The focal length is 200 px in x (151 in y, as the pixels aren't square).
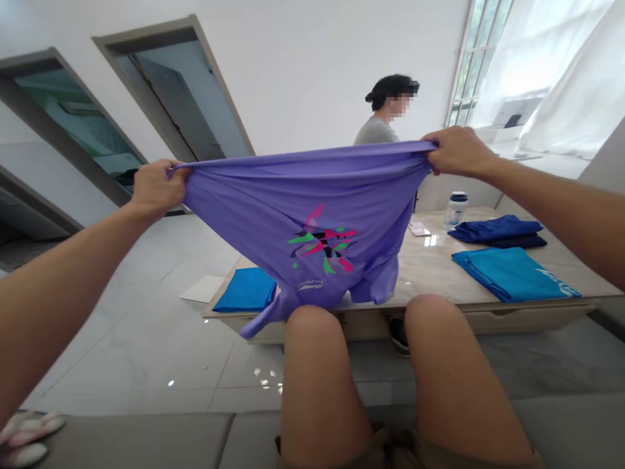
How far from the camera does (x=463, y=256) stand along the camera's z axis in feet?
2.308

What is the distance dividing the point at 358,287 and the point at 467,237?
57.7cm

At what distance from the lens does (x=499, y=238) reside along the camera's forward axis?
2.438ft

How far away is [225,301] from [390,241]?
0.612m

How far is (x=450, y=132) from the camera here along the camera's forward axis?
293mm

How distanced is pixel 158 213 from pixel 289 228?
0.732ft

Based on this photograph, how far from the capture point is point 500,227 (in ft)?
2.502

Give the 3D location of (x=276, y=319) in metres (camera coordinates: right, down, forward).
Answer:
(-0.091, 0.284, 0.517)

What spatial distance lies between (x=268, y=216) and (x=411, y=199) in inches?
11.61

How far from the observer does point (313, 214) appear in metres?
0.431

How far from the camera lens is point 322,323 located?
0.399 metres

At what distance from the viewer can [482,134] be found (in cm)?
168.9

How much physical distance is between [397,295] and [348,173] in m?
0.550

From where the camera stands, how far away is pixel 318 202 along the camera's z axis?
40.7 centimetres

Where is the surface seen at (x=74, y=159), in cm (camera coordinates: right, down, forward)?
(-286.8, -120.8, 263.0)

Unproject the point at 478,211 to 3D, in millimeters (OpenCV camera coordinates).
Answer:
(841, -158, 978)

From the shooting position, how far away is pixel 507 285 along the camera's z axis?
55.3 cm
